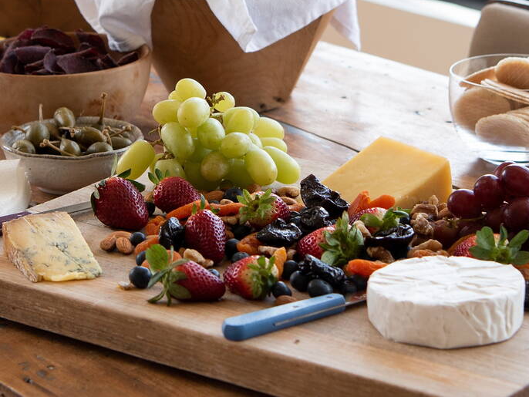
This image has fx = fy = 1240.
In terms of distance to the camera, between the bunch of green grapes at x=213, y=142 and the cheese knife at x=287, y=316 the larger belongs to the bunch of green grapes.
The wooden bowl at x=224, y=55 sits 1.295m from the camera.
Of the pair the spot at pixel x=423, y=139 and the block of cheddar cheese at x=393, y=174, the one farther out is the spot at pixel x=423, y=139.
